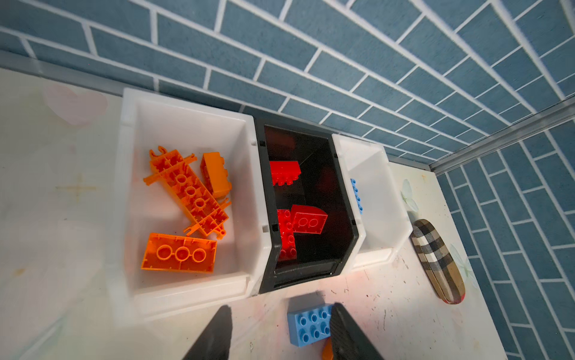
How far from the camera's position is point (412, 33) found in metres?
0.260

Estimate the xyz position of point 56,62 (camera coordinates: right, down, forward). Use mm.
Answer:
(-270, -148, 243)

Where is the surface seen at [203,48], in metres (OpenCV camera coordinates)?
(-0.096, -0.166, 0.248)

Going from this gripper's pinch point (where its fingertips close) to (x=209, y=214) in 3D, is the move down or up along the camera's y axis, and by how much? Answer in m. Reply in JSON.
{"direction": "up", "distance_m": 0.026}

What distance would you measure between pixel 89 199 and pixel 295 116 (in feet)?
1.020

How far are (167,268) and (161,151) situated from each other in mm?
122

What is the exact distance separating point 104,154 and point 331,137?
27.4cm

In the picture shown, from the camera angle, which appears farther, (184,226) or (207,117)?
(184,226)

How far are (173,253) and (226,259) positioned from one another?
5.9 cm

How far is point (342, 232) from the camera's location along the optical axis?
0.259 m

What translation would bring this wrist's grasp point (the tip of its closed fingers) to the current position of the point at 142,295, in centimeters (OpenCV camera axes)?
(-11.0, 2.5, 6.4)

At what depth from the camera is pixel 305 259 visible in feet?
0.950

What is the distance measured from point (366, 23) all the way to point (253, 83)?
160 millimetres

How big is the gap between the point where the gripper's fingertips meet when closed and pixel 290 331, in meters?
0.182

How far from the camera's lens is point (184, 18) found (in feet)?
0.716

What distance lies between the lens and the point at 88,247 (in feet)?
0.615

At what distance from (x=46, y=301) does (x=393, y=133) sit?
58.3 centimetres

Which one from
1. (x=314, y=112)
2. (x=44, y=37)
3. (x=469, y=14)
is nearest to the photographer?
(x=44, y=37)

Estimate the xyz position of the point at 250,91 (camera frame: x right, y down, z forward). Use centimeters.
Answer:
(-4.7, -14.7, 31.3)

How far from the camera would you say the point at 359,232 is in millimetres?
249

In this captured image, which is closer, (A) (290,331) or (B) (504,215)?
(A) (290,331)

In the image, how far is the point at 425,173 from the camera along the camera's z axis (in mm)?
575

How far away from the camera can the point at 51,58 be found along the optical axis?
23.8cm

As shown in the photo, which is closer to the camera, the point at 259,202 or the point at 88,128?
the point at 259,202

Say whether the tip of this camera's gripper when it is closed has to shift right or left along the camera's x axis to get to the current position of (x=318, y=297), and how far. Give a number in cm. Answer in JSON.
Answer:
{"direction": "right", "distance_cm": 5.2}

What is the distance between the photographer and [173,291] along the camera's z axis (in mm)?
170

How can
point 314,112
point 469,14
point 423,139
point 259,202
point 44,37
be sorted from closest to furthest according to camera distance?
point 259,202 → point 44,37 → point 469,14 → point 314,112 → point 423,139
